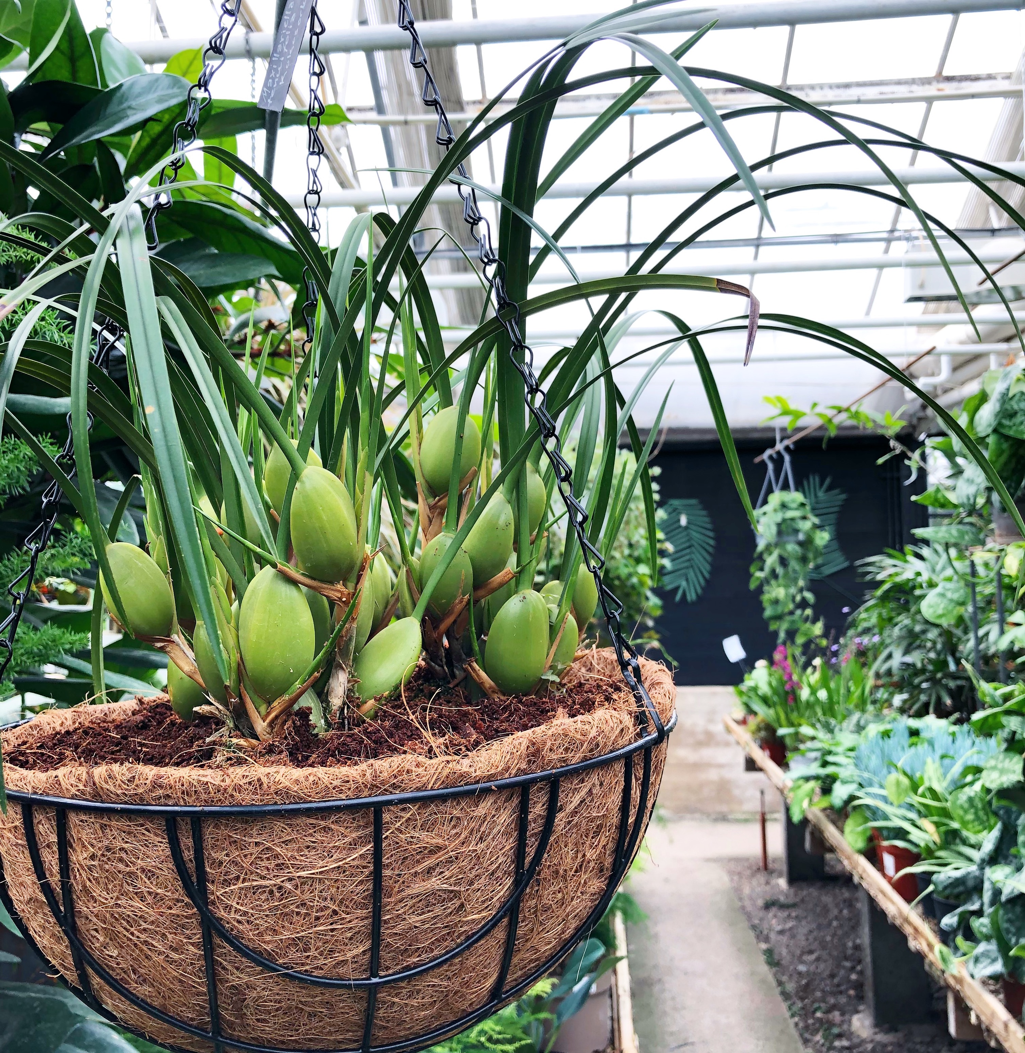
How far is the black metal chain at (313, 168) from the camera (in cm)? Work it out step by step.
Opposite edges: (318, 13), (309, 343)
Real span: about 22.6 cm
Span in pixels = sqrt((318 - 309)^2 + (343 - 13)^2) = 330 px
Focal length: about 860 px
Depth = focal length * real span / span in pixels = 860 * 22.6 / 330 = 58.9 cm
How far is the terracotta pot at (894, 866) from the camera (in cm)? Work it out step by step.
Opposite edges: (874, 829), (912, 901)
Real span: about 18.8 cm
Span in pixels = sqrt((912 - 874)^2 + (901 - 829)^2) = 81 px
Depth = focal length * real span / span in pixels = 860 * 18.8 / 81 = 199.6 cm
